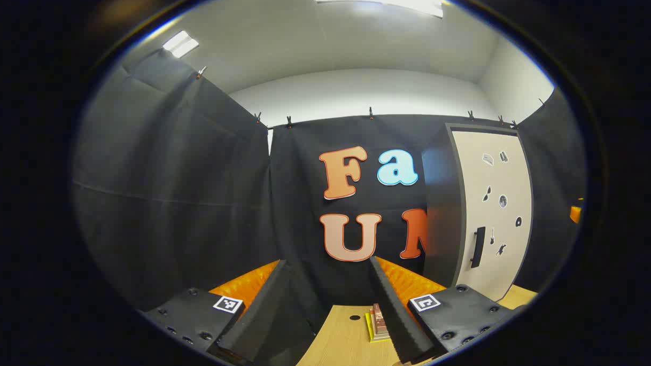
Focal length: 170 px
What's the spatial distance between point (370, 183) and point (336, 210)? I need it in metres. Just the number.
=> 0.253
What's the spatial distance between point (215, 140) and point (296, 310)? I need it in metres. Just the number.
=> 1.151
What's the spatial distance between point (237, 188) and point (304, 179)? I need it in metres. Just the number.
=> 0.423
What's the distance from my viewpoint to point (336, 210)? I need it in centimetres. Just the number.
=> 93.4
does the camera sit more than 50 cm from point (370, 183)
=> yes
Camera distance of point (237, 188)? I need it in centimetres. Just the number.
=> 71.1
